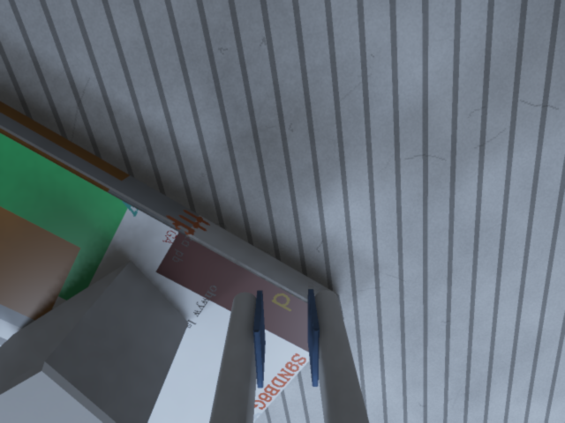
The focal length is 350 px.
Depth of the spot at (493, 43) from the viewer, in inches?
Close to 4.4in.

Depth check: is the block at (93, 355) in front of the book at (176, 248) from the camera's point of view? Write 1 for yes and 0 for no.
1

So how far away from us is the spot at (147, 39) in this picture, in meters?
Estimated at 0.114m.

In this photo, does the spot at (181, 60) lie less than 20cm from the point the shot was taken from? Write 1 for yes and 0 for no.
1

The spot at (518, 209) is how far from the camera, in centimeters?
I'd say 13.3cm.

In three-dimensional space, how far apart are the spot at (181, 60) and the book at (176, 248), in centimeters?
I get 6.4cm.

